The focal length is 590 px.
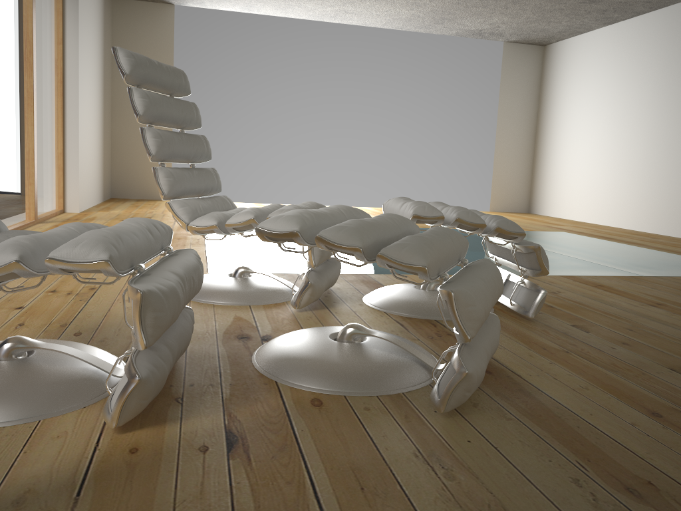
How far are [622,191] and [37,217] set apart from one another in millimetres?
6188

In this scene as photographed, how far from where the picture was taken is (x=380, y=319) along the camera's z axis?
2.20 m

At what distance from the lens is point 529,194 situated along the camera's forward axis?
889 centimetres

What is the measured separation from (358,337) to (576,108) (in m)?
7.21

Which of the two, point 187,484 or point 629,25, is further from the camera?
point 629,25

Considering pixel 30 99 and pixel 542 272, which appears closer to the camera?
pixel 542 272

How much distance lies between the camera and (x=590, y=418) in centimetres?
139

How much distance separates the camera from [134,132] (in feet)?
24.5

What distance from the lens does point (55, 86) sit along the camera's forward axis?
201 inches

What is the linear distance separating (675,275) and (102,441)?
11.5 ft

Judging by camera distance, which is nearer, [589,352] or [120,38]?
[589,352]

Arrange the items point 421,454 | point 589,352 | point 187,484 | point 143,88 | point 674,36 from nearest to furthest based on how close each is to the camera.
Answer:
point 187,484 < point 421,454 < point 589,352 < point 143,88 < point 674,36

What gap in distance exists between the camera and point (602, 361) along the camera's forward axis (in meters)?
1.83

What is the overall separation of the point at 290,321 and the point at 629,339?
121 centimetres

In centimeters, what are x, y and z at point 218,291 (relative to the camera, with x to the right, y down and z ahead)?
(-49, 21, 235)

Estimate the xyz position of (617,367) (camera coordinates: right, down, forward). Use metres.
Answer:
(0.83, 0.39, 1.78)

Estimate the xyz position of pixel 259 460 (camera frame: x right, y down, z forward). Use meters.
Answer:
(-0.15, 0.42, 1.11)

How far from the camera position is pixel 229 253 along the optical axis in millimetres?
3540

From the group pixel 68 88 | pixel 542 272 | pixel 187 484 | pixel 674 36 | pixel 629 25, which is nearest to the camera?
pixel 187 484

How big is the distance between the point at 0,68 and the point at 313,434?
3.52 m

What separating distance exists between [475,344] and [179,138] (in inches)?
61.3

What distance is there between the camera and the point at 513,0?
21.2ft

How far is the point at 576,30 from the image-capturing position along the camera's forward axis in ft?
24.9
